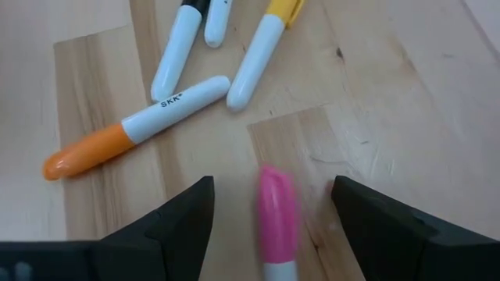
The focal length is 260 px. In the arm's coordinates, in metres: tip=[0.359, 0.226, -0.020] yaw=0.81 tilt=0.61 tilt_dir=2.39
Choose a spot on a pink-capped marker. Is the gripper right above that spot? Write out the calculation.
Pink-capped marker: pixel (276, 211)
Where the gripper would land: (275, 184)
Gap right in the image ≈ 0.000 m
Gap up in the image ≈ -0.011 m
Image right, in the arm's axes = (cos(yaw), sin(yaw)) = (cos(0.81), sin(0.81)) = (0.689, 0.724)
Image up, in the arm's axes = (-sin(yaw), cos(yaw)) = (-0.724, 0.689)
Move = gap right × image right + gap up × image up = 0.000 × (0.689, 0.724) + (-0.011) × (-0.724, 0.689) = (0.008, -0.008) m
Goal = tip + move = (0.359, 0.226) + (0.008, -0.008) = (0.367, 0.218) m
Length of the move = √(0.008² + (-0.008)²) = 0.011 m
Lined up (within 0.02 m)? 0.011 < 0.02, so yes
